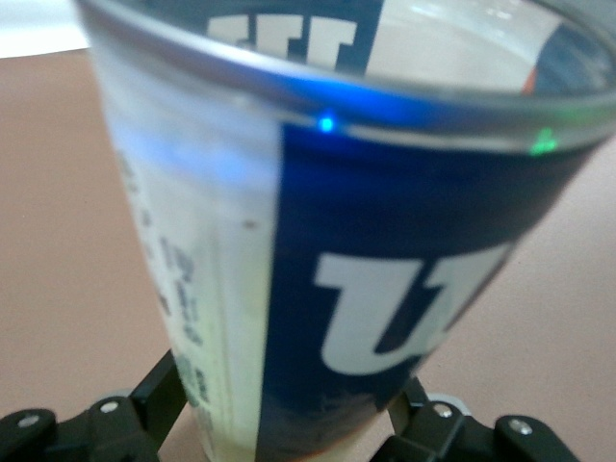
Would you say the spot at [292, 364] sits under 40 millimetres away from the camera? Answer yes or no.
no
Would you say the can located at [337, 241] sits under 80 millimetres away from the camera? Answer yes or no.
yes
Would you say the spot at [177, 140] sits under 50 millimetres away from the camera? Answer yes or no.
no
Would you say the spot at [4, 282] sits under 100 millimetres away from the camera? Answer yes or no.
no
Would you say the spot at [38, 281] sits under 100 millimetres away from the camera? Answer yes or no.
no
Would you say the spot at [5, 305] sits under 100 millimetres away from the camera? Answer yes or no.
no
